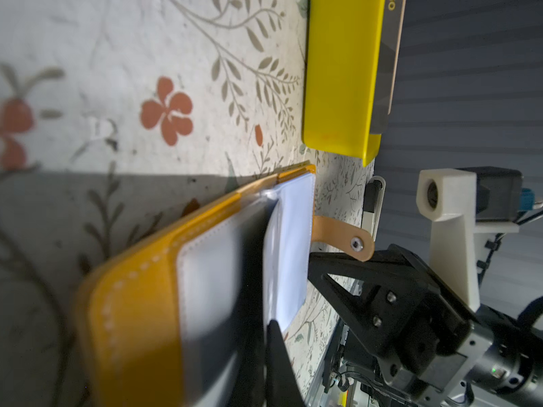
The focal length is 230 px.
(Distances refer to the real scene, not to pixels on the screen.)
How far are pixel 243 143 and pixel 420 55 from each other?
2.380 ft

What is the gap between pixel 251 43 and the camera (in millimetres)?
91

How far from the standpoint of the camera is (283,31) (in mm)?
112

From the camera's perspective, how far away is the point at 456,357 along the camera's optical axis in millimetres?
140

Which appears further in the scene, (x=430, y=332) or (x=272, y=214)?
(x=430, y=332)

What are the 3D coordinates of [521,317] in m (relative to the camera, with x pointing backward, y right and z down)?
(-0.173, 0.182, 0.078)

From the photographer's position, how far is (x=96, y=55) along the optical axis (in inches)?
1.82

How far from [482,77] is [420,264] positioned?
1.997 feet

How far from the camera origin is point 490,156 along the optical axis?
55.9 centimetres

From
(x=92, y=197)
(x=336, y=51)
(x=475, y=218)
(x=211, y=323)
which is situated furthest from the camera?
(x=475, y=218)

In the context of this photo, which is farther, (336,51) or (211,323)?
(336,51)

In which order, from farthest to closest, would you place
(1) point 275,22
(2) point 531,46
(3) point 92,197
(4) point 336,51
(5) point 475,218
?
(2) point 531,46
(5) point 475,218
(4) point 336,51
(1) point 275,22
(3) point 92,197

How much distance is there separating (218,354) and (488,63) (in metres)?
0.78

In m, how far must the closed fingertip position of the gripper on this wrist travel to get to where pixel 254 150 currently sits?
0.07

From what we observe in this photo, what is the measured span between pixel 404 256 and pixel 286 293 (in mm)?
114

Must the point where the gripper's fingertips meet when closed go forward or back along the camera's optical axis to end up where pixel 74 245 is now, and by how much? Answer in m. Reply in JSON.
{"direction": "back", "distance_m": 0.046}

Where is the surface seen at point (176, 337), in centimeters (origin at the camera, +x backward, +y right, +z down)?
(-6.0, -2.5, 3.3)

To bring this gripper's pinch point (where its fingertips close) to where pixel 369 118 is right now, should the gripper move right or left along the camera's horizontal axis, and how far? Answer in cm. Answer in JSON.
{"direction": "right", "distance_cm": 5.5}

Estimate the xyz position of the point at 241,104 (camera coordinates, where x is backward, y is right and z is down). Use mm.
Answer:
(-91, -12, -37)

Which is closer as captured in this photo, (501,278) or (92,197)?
(92,197)

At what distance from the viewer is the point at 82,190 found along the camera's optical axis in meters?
0.05

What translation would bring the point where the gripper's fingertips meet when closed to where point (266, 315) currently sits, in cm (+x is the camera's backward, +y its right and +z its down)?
(-0.9, 0.2, -0.4)

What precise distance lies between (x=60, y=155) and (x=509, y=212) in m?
0.22

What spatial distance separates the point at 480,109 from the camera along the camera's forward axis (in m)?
0.56

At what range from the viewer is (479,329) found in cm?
13.5

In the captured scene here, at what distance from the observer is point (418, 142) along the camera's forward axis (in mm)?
625

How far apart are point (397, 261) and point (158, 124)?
0.19 m
